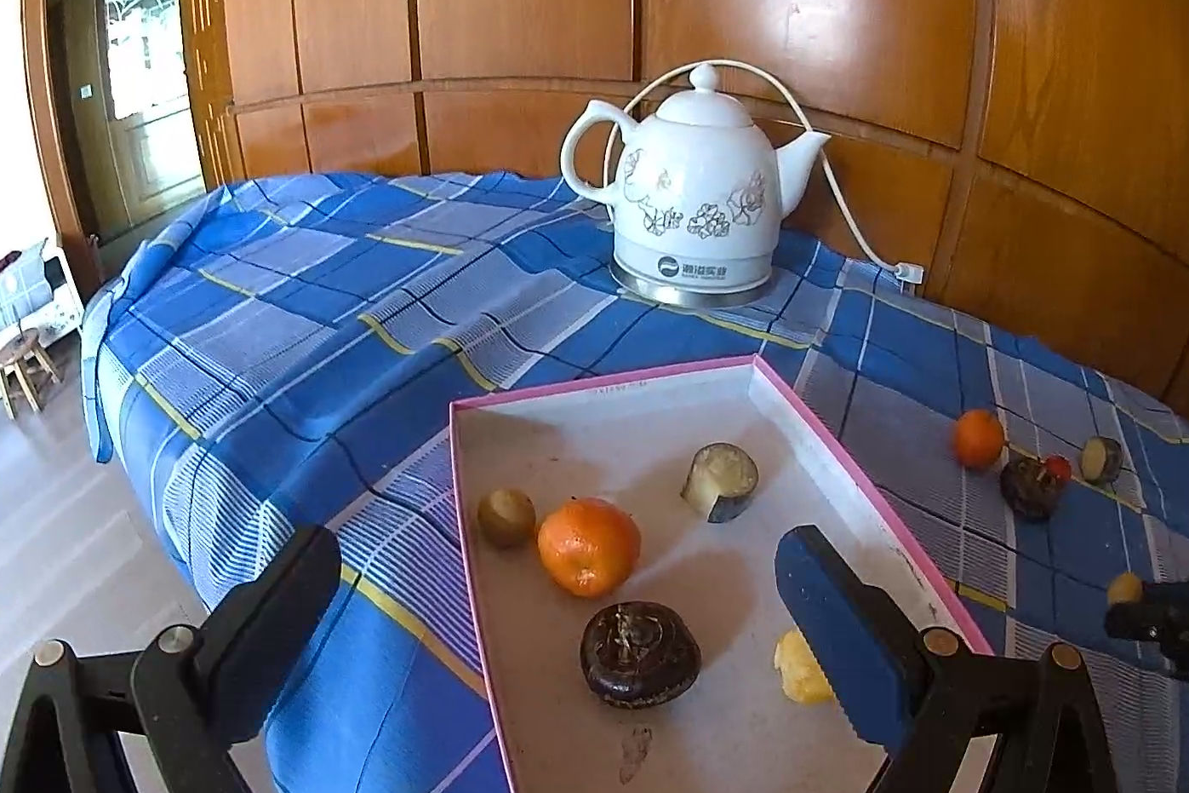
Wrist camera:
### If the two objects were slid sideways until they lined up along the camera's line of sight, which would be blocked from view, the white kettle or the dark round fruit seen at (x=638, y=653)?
The white kettle

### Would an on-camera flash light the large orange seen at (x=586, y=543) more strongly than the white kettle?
Yes

